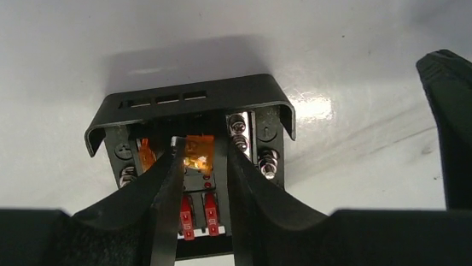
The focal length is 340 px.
Estimate how far the tiny orange plastic fuse at (200, 146) sits to the left or right of the gripper tips. Report lengths in cm.
Answer:
right by 0.4
